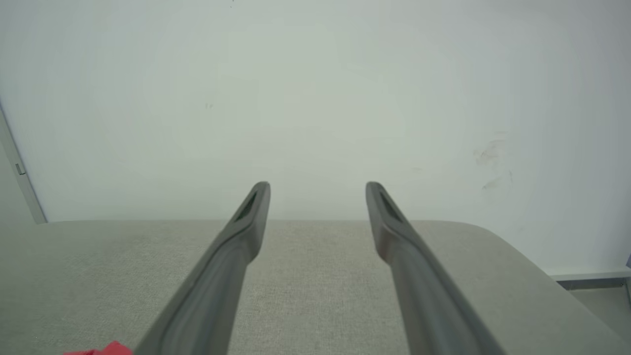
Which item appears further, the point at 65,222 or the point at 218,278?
the point at 65,222

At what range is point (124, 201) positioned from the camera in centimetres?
73.7

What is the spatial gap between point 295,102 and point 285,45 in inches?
5.31

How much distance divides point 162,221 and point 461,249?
61.2cm

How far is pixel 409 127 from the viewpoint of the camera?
61.9 centimetres

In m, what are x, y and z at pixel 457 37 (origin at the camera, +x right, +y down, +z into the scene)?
(0.335, -0.320, 0.552)

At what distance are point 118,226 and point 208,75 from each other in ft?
1.357

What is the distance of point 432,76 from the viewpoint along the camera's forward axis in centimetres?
58.1

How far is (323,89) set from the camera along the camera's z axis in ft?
1.982

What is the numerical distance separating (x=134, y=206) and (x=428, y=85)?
90.9 centimetres

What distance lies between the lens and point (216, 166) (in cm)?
68.1

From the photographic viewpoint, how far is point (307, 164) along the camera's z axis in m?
0.662

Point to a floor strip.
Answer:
(591,283)

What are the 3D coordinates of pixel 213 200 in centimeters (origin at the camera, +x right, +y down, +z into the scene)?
(-29.5, 7.7, 71.2)

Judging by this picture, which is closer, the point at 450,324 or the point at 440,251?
the point at 450,324

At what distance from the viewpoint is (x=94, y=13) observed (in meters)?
0.583

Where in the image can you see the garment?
(106, 349)

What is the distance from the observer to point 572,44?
21.15 inches
